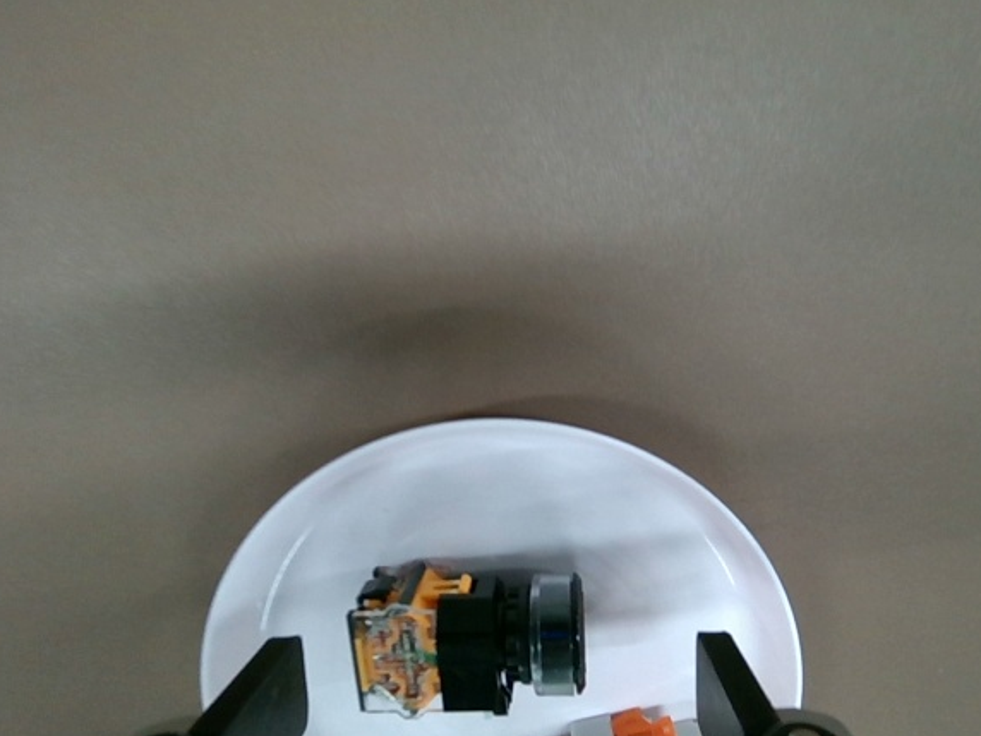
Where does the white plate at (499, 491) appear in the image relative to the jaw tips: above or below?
above
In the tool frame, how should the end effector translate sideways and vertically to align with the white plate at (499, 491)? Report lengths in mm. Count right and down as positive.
[-2, -28]
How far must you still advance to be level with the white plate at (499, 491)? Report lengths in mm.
43
